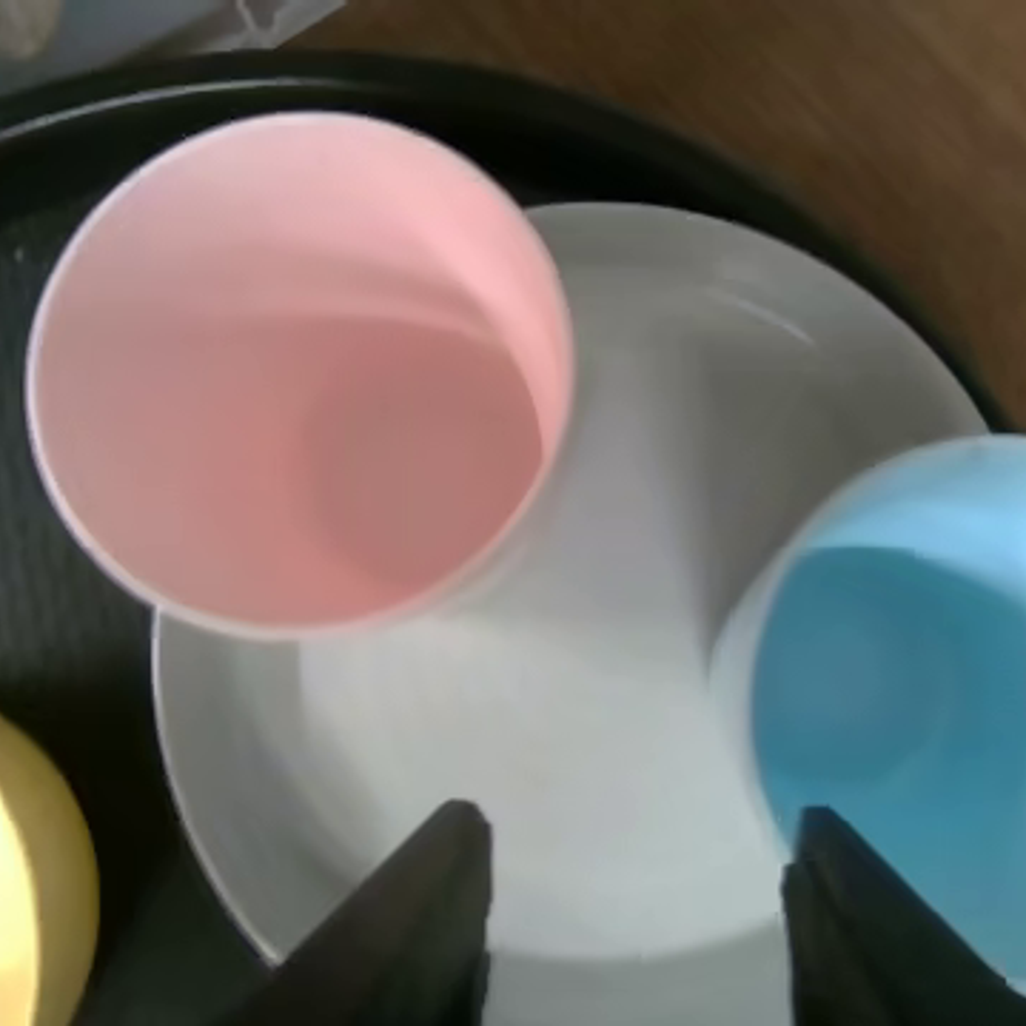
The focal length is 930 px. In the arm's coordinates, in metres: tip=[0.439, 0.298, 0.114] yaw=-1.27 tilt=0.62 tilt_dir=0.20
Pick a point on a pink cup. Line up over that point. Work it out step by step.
Pink cup: pixel (351, 232)
Where the gripper would land: (595, 761)
Error right in the image ≈ -0.045 m
Error up in the image ≈ 0.090 m
Image right, in the arm's axes = (cos(yaw), sin(yaw)) = (cos(-1.27), sin(-1.27)) = (0.296, -0.955)
Image up, in the arm's axes = (-sin(yaw), cos(yaw)) = (0.955, 0.296)
Move = error right · image right + error up · image up = -0.045 · (0.296, -0.955) + 0.090 · (0.955, 0.296) = (0.073, 0.070) m
Goal = tip + move = (0.439, 0.298) + (0.073, 0.070) = (0.512, 0.368) m
Length of the move = √(0.073² + 0.070²) = 0.101 m
Lined up before the move (within 0.02 m)? 0.101 ≥ 0.02, so no
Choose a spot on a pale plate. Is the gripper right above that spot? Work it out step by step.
Pale plate: pixel (517, 702)
Where the gripper would land: (595, 761)
Error right in the image ≈ -0.018 m
Error up in the image ≈ 0.013 m
Image right, in the arm's axes = (cos(yaw), sin(yaw)) = (cos(-1.27), sin(-1.27)) = (0.296, -0.955)
Image up, in the arm's axes = (-sin(yaw), cos(yaw)) = (0.955, 0.296)
Move = error right · image right + error up · image up = -0.018 · (0.296, -0.955) + 0.013 · (0.955, 0.296) = (0.007, 0.021) m
Goal = tip + move = (0.439, 0.298) + (0.007, 0.021) = (0.446, 0.319) m
Length of the move = √(0.007² + 0.021²) = 0.022 m
Lined up (within 0.02 m)? 0.022 ≥ 0.02, so no
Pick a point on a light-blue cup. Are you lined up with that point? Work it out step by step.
Light-blue cup: pixel (921, 693)
Where the gripper would land: (595, 761)
Error right in the image ≈ 0.072 m
Error up in the image ≈ 0.015 m
Image right, in the arm's axes = (cos(yaw), sin(yaw)) = (cos(-1.27), sin(-1.27)) = (0.296, -0.955)
Image up, in the arm's axes = (-sin(yaw), cos(yaw)) = (0.955, 0.296)
Move = error right · image right + error up · image up = 0.072 · (0.296, -0.955) + 0.015 · (0.955, 0.296) = (0.036, -0.064) m
Goal = tip + move = (0.439, 0.298) + (0.036, -0.064) = (0.475, 0.234) m
Length of the move = √(0.036² + (-0.064)²) = 0.073 m
Lined up (within 0.02 m)? 0.073 ≥ 0.02, so no
